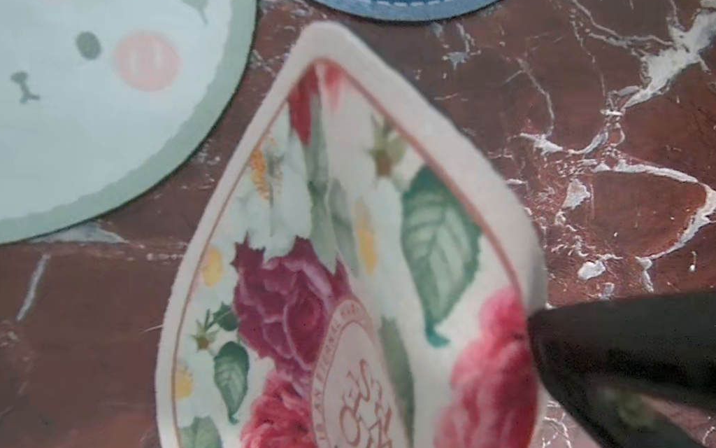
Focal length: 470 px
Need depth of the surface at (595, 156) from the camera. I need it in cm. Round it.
20 cm
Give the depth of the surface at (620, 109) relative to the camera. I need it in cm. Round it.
20 cm
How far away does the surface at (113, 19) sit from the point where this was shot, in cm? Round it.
20 cm
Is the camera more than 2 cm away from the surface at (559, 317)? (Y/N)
Y
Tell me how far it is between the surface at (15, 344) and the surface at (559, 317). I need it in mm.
185 mm
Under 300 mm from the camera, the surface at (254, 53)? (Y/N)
Y
